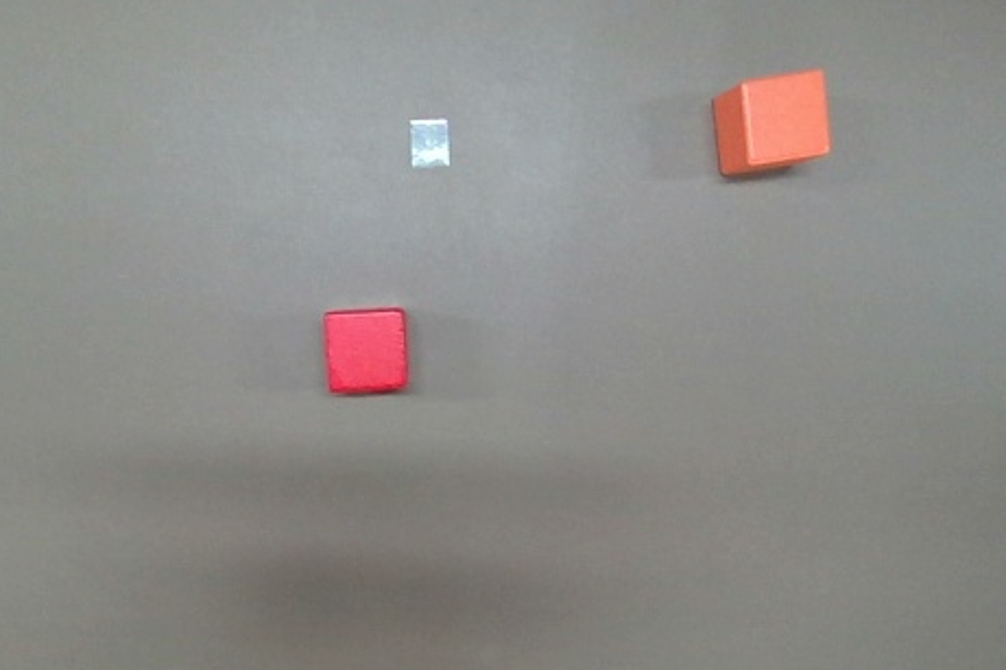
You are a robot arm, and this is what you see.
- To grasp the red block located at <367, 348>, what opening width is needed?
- My estimate is 4.9 centimetres.
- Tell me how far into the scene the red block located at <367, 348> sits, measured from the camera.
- Maybe 51.8 centimetres.
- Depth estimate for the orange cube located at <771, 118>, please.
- 49.7 centimetres, roughly.
